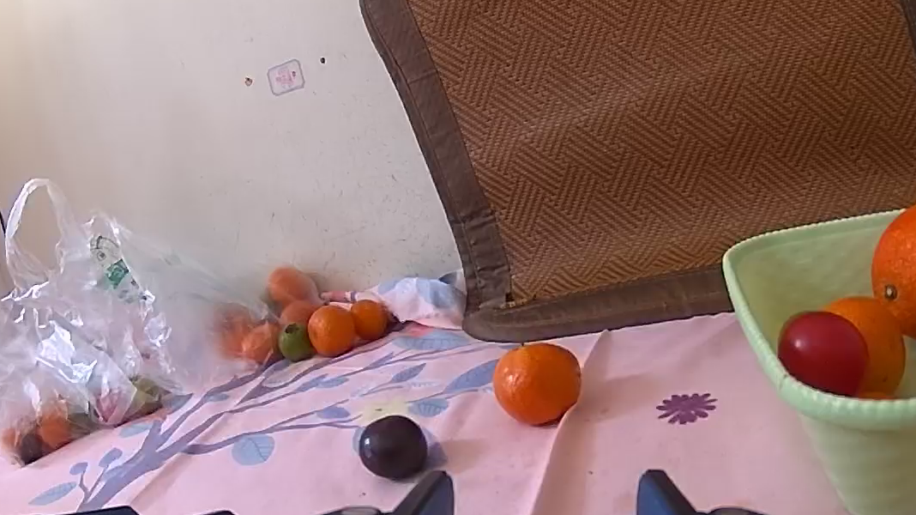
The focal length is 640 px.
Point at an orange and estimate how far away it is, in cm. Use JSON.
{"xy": [535, 377], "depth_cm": 27.1}
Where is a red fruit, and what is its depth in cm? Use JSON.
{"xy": [821, 346], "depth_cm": 18.2}
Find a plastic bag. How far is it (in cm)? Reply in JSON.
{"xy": [111, 330], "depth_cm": 45.6}
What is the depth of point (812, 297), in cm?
28.0
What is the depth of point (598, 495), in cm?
22.3
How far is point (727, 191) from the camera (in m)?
0.414
